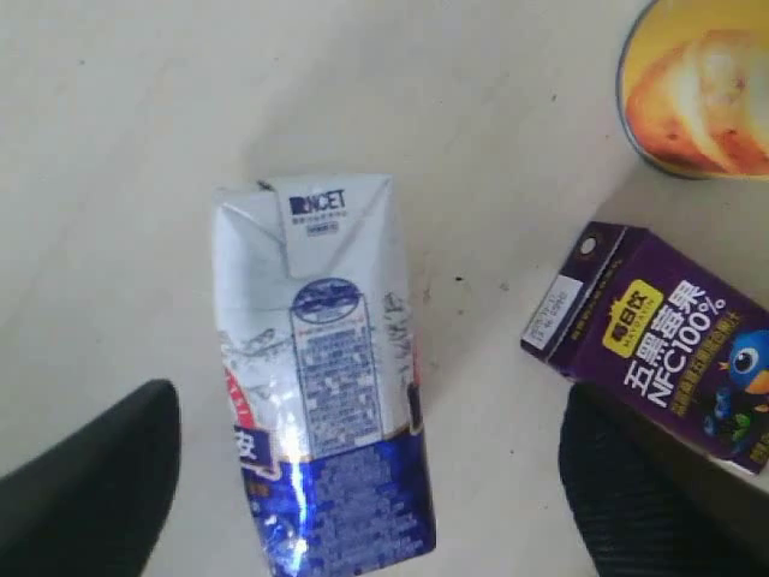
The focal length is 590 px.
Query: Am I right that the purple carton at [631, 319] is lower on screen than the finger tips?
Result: no
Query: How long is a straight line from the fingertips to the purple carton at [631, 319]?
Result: about 0.100 meters
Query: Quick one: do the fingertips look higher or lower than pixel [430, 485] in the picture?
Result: higher
